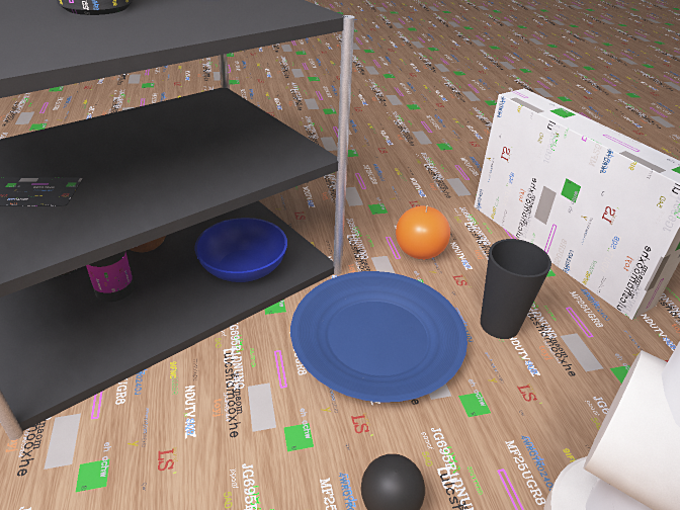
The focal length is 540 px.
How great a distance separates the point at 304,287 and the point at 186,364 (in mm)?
181

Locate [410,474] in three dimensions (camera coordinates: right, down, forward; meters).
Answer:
(0.060, 0.187, 0.467)

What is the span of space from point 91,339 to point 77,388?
0.07m

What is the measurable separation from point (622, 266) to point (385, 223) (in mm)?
341

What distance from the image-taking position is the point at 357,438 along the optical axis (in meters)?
0.55

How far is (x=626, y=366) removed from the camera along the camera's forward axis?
637mm

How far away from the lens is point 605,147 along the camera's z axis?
2.143ft

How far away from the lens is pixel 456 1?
6.529ft

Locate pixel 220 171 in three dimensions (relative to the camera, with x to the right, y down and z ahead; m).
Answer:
(-0.135, -0.094, 0.611)

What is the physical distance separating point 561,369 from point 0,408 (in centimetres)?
58.3

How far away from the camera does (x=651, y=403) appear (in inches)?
14.33

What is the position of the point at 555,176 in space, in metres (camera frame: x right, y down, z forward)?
(0.295, -0.108, 0.732)

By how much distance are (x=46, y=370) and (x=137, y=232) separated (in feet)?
0.67

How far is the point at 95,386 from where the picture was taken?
57.9cm

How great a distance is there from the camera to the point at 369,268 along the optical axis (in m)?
0.76

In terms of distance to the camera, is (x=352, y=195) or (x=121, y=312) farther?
(x=352, y=195)

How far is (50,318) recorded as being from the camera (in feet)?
2.13

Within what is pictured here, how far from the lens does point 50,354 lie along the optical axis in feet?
2.00

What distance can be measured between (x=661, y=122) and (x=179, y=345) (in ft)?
3.75
